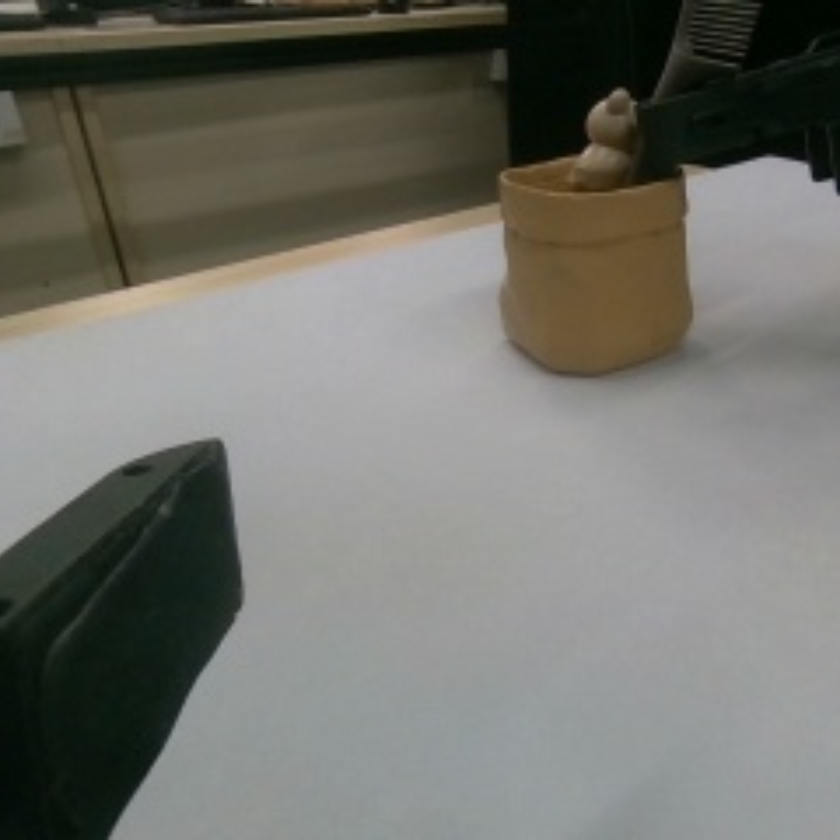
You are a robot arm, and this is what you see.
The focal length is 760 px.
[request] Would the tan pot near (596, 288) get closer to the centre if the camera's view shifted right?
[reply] Yes.
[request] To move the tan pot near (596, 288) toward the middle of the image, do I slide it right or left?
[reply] Left.
